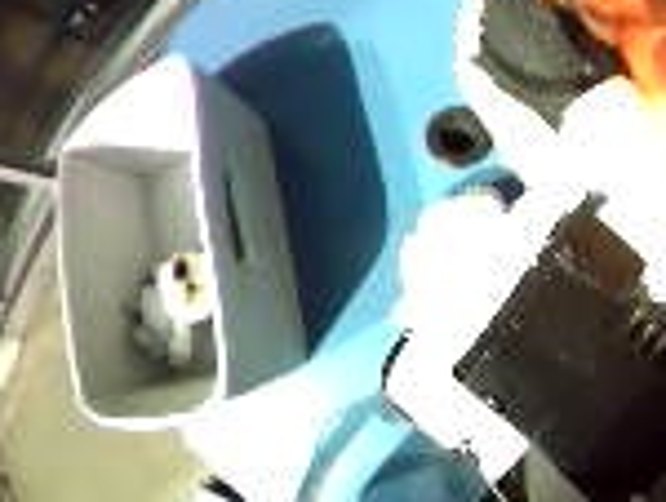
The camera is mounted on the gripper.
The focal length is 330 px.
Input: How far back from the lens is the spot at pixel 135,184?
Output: about 46.8 centimeters
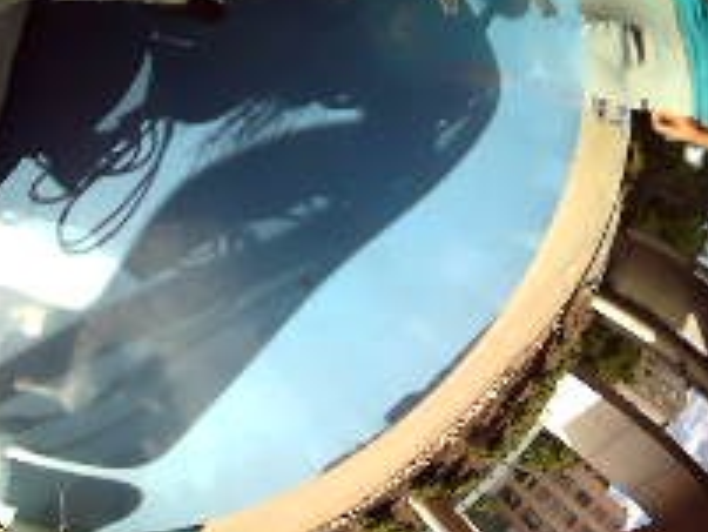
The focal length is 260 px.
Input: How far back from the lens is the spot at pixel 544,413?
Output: about 450.9 centimeters
